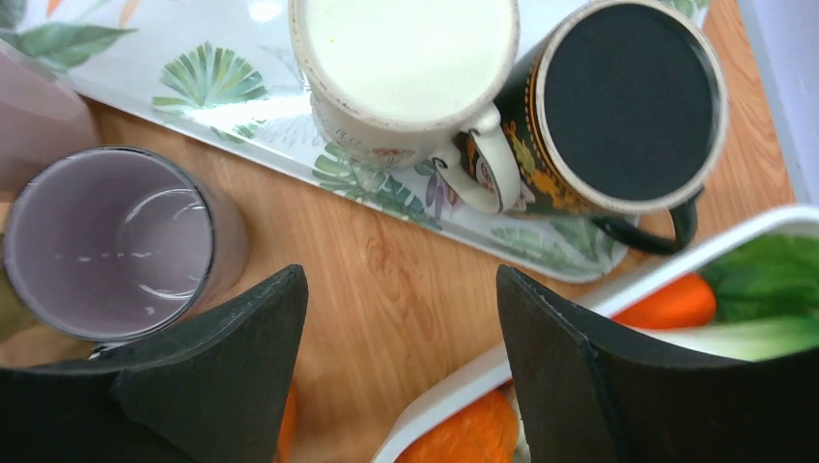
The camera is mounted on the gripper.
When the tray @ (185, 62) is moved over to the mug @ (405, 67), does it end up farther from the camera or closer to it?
closer
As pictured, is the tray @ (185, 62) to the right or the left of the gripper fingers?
left
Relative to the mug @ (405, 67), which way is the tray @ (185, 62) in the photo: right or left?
left
